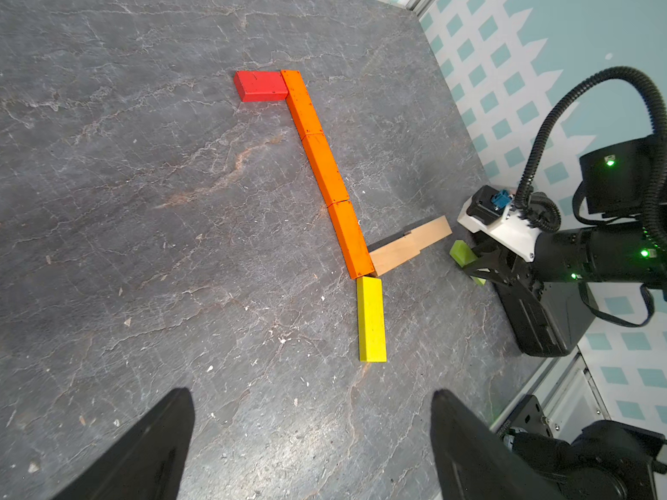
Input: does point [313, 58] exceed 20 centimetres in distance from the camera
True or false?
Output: True.
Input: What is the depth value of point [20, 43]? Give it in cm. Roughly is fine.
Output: It's 22 centimetres away.
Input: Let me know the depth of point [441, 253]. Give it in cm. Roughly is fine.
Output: It's 46 centimetres away.
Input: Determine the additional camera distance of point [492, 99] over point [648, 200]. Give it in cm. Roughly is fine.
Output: Point [492, 99] is farther by 35 centimetres.
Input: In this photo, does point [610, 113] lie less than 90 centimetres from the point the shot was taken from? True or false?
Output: True.
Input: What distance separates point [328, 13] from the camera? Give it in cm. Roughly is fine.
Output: Estimated at 48 centimetres.
